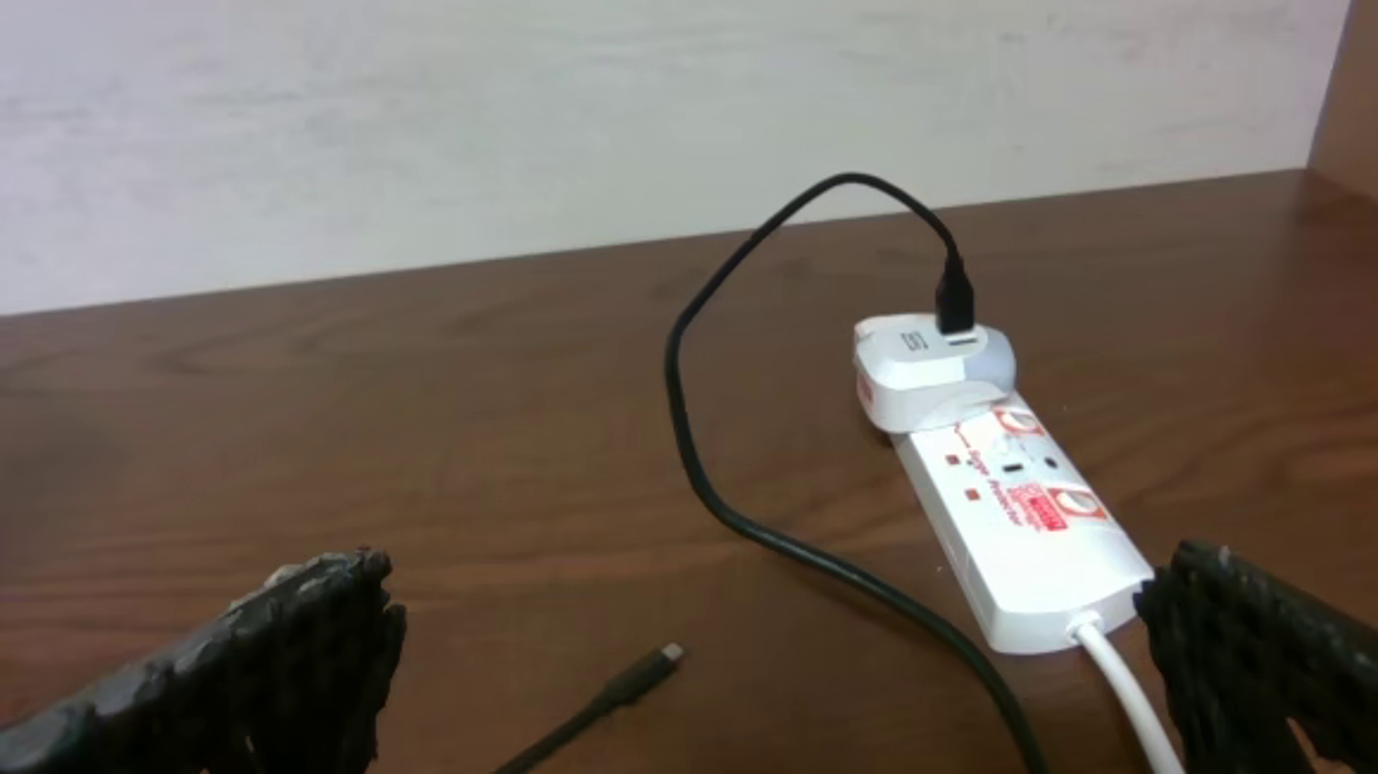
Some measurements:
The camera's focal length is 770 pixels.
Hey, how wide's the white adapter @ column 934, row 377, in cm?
7.0

